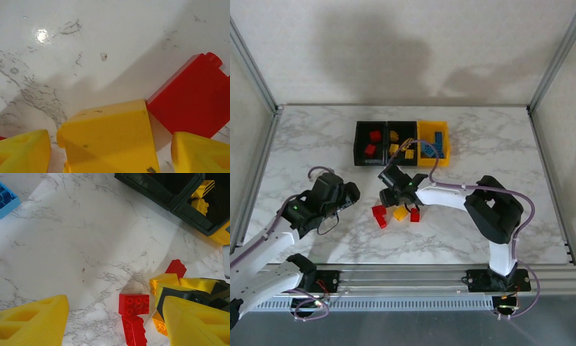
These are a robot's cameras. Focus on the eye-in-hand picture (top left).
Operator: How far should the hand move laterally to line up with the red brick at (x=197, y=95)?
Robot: Right: 4.1 cm
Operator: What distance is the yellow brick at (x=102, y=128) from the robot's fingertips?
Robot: 1.1 cm
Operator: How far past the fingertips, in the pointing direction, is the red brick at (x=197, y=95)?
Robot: 1.2 cm
